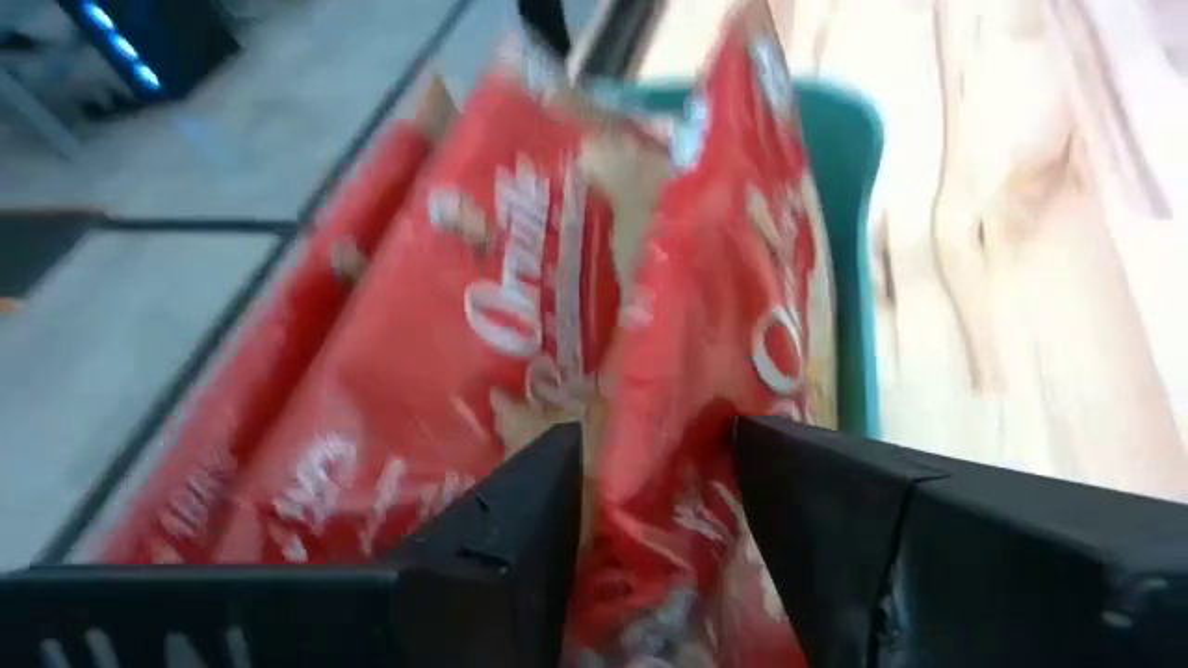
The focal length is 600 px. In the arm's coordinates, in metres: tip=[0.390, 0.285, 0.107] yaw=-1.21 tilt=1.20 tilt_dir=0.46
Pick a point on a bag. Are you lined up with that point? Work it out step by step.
Bag: pixel (724, 353)
Going straight down, the gripper lands at: (654, 444)
Error right in the image ≈ 0.016 m
Error up in the image ≈ 0.002 m
Image right, in the arm's axes = (cos(yaw), sin(yaw)) = (cos(-1.21), sin(-1.21)) = (0.353, -0.936)
Image up, in the arm's axes = (-sin(yaw), cos(yaw)) = (0.936, 0.353)
Move = error right · image right + error up · image up = 0.016 · (0.353, -0.936) + 0.002 · (0.936, 0.353) = (0.008, -0.014) m
New position = tip + move = (0.390, 0.285) + (0.008, -0.014) = (0.398, 0.271) m
Distance to move = √(0.008² + (-0.014)²) = 0.016 m
Lined up (within 0.02 m)? 0.016 < 0.02, so yes
